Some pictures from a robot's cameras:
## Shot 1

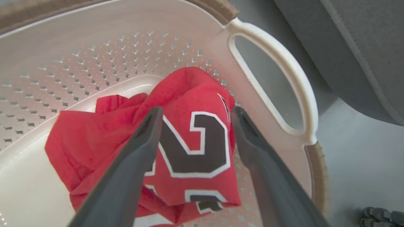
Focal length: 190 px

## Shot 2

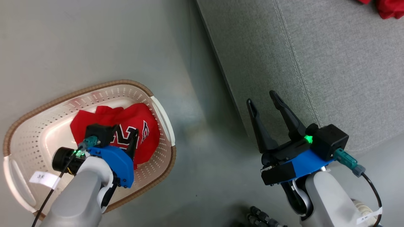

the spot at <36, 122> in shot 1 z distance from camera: 0.19m
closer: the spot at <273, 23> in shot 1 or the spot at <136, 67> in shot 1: the spot at <136, 67> in shot 1
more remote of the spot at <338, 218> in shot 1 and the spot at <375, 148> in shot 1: the spot at <375, 148> in shot 1
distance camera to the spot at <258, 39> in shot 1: 0.12m
